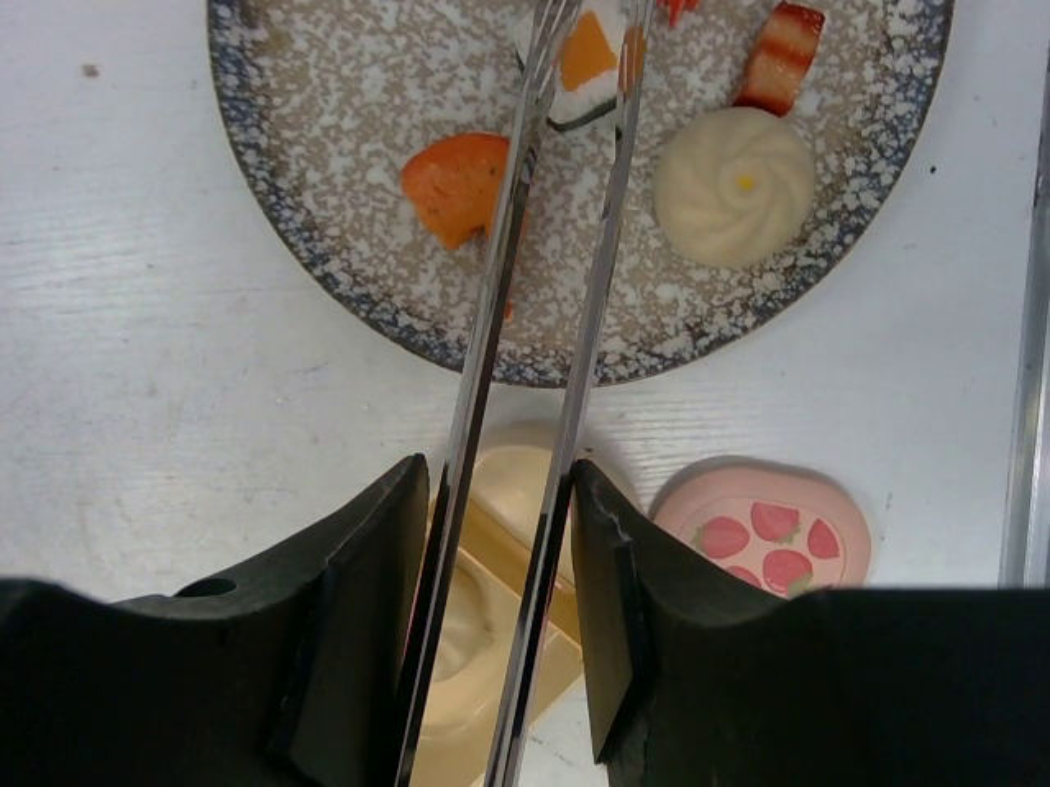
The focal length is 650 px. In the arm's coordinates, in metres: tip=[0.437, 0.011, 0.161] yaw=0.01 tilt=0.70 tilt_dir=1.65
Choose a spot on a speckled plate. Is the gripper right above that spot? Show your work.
Speckled plate: at (333, 89)
Going straight down, the gripper lands at: (527, 387)
Offset right in the image ≈ -0.079 m
Offset up in the image ≈ 0.120 m
Image right, in the arm's axes = (cos(yaw), sin(yaw)) = (cos(0.01), sin(0.01)) = (1.000, 0.010)
Image up, in the arm's axes = (-sin(yaw), cos(yaw)) = (-0.010, 1.000)
Move = offset right × image right + offset up × image up = -0.079 × (1.000, 0.010) + 0.120 × (-0.010, 1.000) = (-0.080, 0.119) m
Goal = tip + move = (0.437, 0.011) + (-0.080, 0.119) = (0.357, 0.130) m
Length of the move = √((-0.080)² + 0.119²) = 0.143 m
Lined up (within 0.02 m)? 0.143 ≥ 0.02, so no
